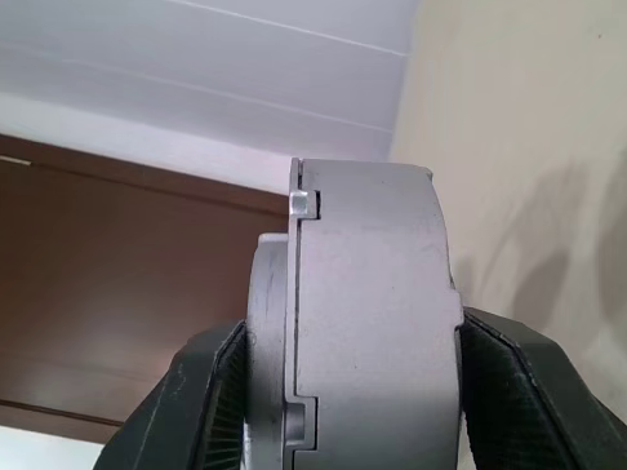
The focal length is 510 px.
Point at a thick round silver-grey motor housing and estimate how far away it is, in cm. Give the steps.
Position in the image: (354, 315)
Opposite edges: (250, 376), (457, 378)
Size in pixels = sqrt((457 - 250)^2 + (378 - 376)^2) = 207 px
True size: about 3.5 cm
Distance = focal length * true size / size in pixels = 510 * 3.5 / 207 = 8.6 cm
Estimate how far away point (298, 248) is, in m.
0.091
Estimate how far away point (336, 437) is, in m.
0.080
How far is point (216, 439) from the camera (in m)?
0.070
